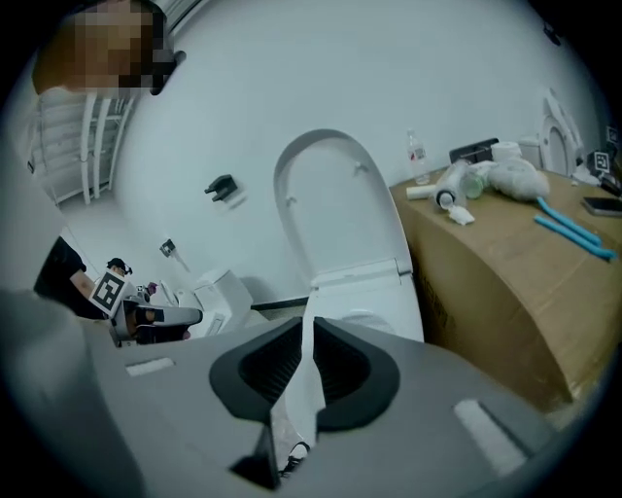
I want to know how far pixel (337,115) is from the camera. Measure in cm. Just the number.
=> 51.2
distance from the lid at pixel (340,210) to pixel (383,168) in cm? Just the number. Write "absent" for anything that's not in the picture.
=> 35.3
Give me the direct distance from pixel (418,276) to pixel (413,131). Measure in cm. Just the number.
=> 53.9
